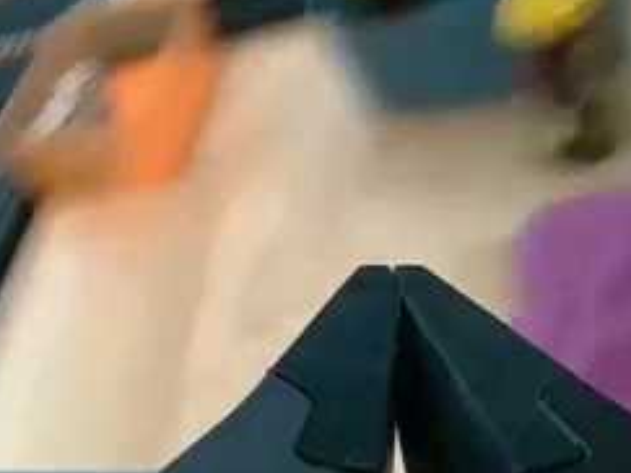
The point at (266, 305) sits 19.3 inches from the camera.
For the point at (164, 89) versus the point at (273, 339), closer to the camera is the point at (273, 339).
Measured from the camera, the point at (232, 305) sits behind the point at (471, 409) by 16.9 inches.
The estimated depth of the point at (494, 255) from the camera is 18.2 inches.
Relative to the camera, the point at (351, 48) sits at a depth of 20.6 inches.
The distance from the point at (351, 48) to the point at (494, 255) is 6.4 inches.
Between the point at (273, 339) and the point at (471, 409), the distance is 15.9 inches.
